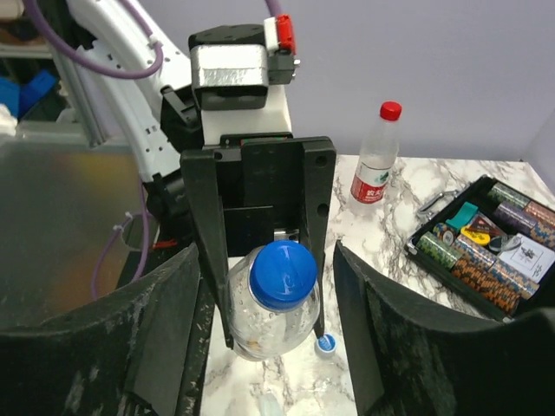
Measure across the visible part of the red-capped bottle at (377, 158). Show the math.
Actual span: about 5.8 cm
Opposite edges: (360, 153), (393, 164)
Apparent span = sqrt((393 - 360)^2 + (164 - 153)^2) = 35 px
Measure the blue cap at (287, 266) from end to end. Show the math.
Actual span: about 3.2 cm
Opposite edges: (267, 307), (299, 244)
Apparent span = sqrt((299 - 267)^2 + (307 - 244)^2) = 71 px
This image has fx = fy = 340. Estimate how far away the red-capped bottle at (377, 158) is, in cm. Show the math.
Depth = focal length * actual span / apparent span = 340 * 5.8 / 35 = 56.3 cm
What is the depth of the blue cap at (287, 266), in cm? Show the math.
Depth = focal length * actual span / apparent span = 340 * 3.2 / 71 = 15.3 cm
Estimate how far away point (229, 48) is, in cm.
18.1
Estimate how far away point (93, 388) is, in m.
0.065
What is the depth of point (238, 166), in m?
0.233
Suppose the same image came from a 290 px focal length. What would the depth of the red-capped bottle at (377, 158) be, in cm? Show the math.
Depth = focal length * actual span / apparent span = 290 * 5.8 / 35 = 48.1 cm
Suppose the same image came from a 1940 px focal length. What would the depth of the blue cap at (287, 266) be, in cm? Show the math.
Depth = focal length * actual span / apparent span = 1940 * 3.2 / 71 = 87.4 cm
